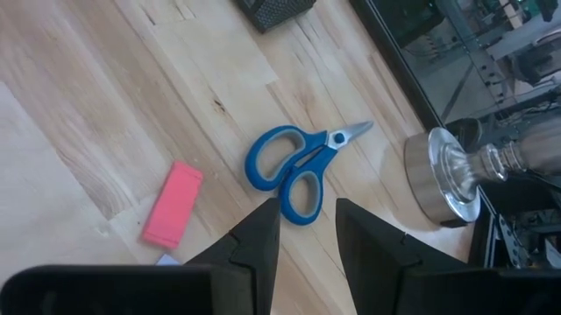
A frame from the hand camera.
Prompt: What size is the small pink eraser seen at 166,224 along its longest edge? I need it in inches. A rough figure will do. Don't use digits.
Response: two inches

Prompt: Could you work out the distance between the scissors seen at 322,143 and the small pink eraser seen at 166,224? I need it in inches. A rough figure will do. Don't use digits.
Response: six inches

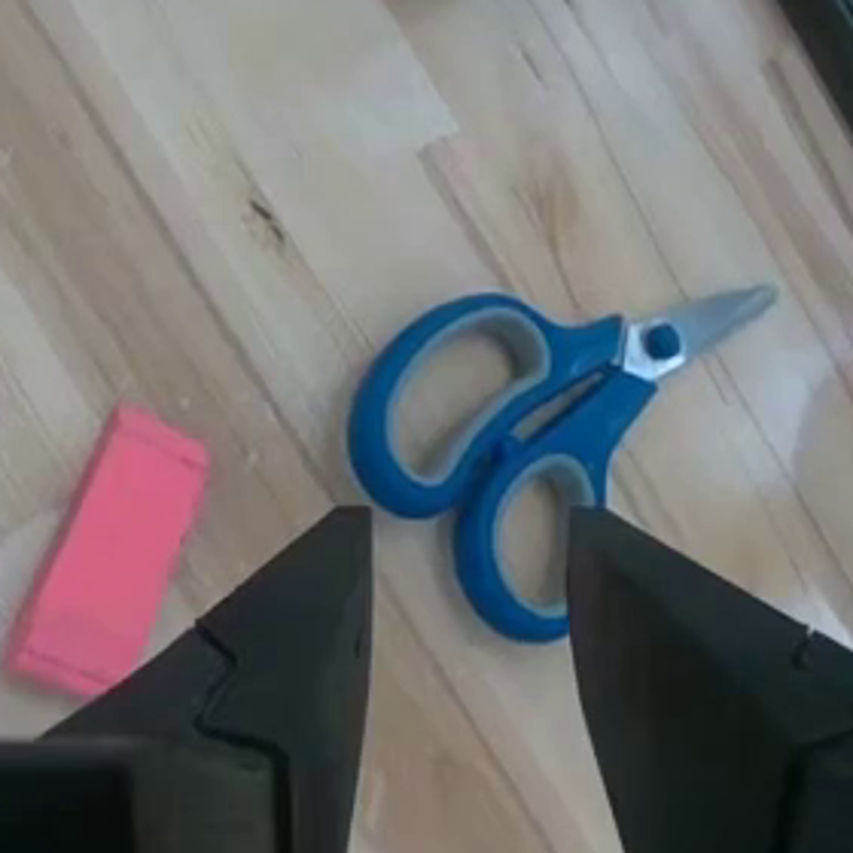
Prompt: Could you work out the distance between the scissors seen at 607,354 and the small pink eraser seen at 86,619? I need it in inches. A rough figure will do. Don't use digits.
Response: six inches

